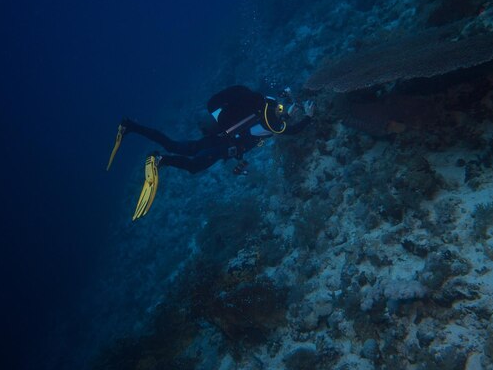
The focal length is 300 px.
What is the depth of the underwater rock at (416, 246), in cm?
419.9
